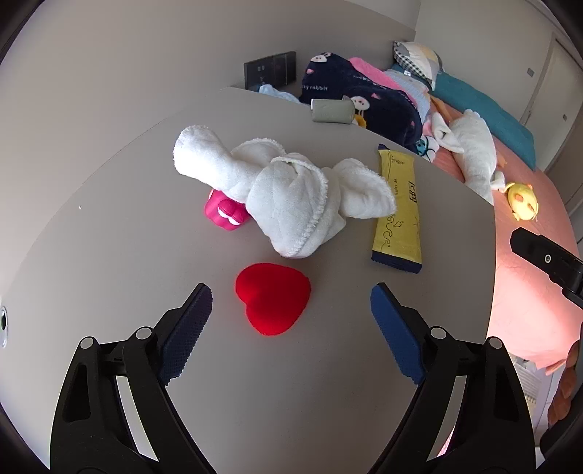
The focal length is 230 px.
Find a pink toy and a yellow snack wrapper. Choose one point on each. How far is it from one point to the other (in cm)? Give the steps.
Pink toy: at (224, 212), depth ≈ 15.3 cm
Yellow snack wrapper: at (401, 211), depth ≈ 18.0 cm
Gap in the image plane ≈ 14.3 cm
Depth gap = 18.0 - 15.3 = 2.7 cm
Straight-line distance = √(gap in the image plane² + depth gap²) = √(14.3² + 2.7²) = 14.6 cm
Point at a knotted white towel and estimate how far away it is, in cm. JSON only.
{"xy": [288, 186], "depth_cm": 12.2}
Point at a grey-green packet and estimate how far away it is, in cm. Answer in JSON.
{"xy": [332, 110], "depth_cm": 26.6}
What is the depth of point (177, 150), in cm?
11.7
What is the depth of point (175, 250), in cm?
16.8
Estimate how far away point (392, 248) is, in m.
0.168
